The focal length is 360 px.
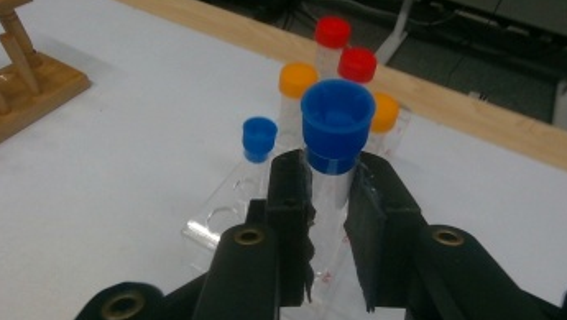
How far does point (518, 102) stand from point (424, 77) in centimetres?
38.3

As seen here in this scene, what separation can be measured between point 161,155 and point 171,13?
0.286 m

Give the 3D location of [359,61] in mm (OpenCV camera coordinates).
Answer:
(42, -54, 196)

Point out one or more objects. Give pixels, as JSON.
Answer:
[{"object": "glossy transparent rack", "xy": [216, 215]}, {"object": "clear plastic tube", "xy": [327, 191]}]

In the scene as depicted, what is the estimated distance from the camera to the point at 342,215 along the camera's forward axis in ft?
0.308

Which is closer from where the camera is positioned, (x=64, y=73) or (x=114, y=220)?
(x=114, y=220)

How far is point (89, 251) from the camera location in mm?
245

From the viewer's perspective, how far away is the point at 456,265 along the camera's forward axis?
0.200ft

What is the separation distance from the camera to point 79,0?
18.39 inches

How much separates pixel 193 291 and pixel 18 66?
0.324 metres

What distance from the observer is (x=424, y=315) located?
0.071m

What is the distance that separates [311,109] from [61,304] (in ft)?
0.752

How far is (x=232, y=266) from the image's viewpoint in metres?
0.061

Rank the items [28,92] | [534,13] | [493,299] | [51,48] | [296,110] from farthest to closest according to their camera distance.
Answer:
[534,13]
[51,48]
[28,92]
[296,110]
[493,299]

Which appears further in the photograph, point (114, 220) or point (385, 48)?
point (385, 48)

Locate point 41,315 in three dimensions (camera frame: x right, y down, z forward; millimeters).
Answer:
(-145, 94, 216)

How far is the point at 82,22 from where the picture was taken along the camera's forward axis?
0.433 meters

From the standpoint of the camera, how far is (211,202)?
0.195 meters
